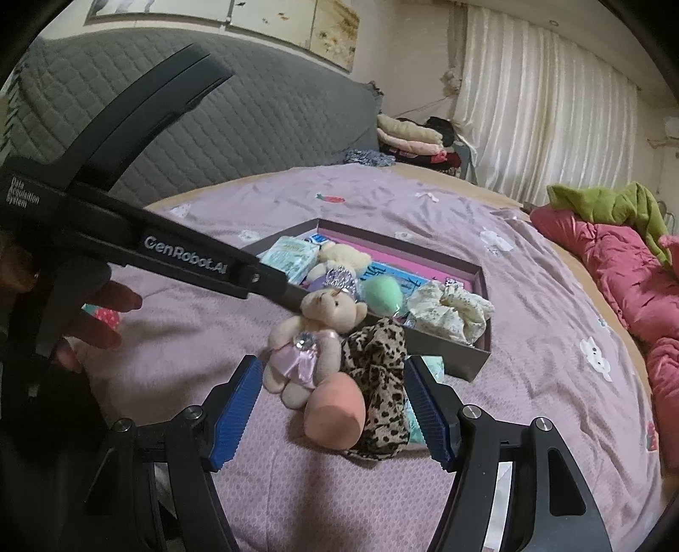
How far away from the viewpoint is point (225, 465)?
0.135 m

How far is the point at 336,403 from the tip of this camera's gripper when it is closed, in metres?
0.038

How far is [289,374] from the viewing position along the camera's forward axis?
0.200m

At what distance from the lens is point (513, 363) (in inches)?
9.37

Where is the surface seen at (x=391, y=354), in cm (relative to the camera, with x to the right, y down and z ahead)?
(4.1, 4.6, 18.4)

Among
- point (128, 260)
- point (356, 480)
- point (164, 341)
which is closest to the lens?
point (128, 260)

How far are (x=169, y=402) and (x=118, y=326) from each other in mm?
136

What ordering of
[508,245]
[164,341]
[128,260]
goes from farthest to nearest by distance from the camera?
1. [508,245]
2. [164,341]
3. [128,260]

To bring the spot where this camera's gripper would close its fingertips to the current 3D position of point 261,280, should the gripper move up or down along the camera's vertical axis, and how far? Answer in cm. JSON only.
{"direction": "up", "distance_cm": 4.2}

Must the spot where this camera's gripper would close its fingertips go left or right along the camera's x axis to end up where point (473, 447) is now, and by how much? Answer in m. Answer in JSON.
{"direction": "right", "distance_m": 0.039}

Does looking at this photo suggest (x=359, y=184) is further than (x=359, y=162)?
No

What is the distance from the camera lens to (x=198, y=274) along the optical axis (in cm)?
8.7

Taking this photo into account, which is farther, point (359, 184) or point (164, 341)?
point (359, 184)

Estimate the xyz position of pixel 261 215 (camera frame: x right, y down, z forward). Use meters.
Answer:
(-0.149, -0.152, 0.498)

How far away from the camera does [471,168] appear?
7.499 feet

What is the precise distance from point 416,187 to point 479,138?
2.107 meters

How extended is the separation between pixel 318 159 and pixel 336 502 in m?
1.311

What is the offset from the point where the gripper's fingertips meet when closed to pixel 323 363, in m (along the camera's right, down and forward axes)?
(-0.010, 0.019, 0.067)

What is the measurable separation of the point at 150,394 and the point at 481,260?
0.525 m

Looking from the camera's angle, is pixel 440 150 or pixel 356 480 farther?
pixel 440 150

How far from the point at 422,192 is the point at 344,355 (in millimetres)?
777

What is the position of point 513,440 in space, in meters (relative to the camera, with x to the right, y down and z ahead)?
(0.059, 0.049, 0.061)

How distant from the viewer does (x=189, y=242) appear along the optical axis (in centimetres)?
8.1

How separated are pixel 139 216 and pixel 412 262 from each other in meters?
0.408

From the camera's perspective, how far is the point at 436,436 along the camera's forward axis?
7.3 centimetres

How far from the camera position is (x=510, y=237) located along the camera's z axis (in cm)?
60.0

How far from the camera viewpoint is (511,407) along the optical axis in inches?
7.34
